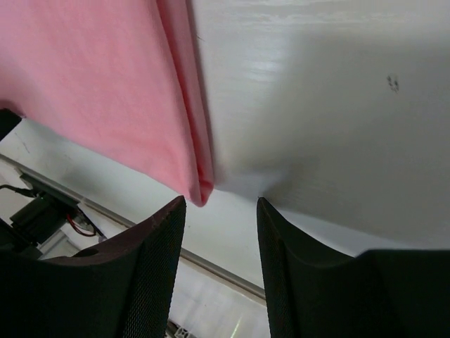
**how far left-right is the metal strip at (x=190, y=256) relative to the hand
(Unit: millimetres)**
Roughly 36 mm left.

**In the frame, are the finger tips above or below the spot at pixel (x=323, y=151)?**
The finger tips appear below the spot at pixel (x=323, y=151) in the frame.

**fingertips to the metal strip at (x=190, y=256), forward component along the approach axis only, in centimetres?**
Looks like 3 cm.

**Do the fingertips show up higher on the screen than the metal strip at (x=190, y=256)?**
Yes.

